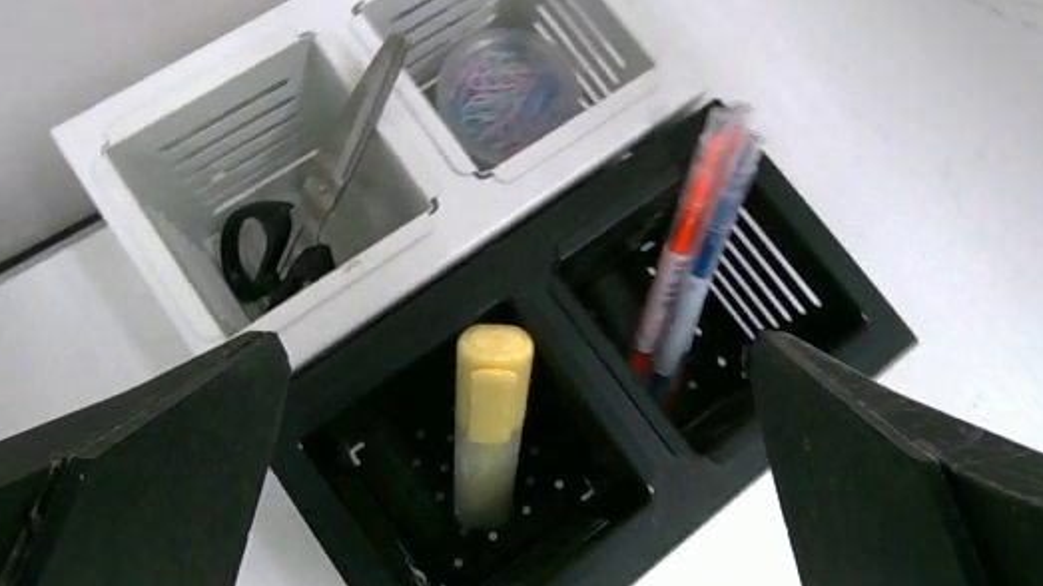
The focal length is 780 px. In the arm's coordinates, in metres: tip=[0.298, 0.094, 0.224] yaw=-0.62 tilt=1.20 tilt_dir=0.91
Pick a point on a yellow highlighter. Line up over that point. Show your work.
Yellow highlighter: pixel (495, 351)
Where the gripper would land: (491, 412)
Gap right in the image ≈ 0.001 m
Gap up in the image ≈ 0.016 m
Image right, in the arm's axes = (cos(yaw), sin(yaw)) = (cos(-0.62), sin(-0.62)) = (0.814, -0.581)
Image up, in the arm's axes = (-sin(yaw), cos(yaw)) = (0.581, 0.814)
Move = gap right × image right + gap up × image up = 0.001 × (0.814, -0.581) + 0.016 × (0.581, 0.814) = (0.010, 0.012) m
Goal = tip + move = (0.298, 0.094) + (0.010, 0.012) = (0.308, 0.106) m
Distance to move = √(0.010² + 0.012²) = 0.016 m
Already lined up (within 0.02 m)? 0.016 < 0.02, so yes
